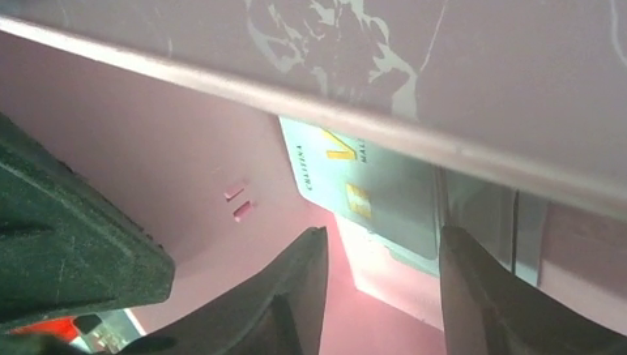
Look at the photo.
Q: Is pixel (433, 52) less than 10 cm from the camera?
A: yes
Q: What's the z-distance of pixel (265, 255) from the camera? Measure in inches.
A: 7.2 in
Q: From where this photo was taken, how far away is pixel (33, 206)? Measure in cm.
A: 12.4 cm
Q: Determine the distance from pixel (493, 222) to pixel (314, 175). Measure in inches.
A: 2.3 in
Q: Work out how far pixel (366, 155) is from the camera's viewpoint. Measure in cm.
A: 15.3 cm
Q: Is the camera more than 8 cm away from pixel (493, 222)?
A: yes
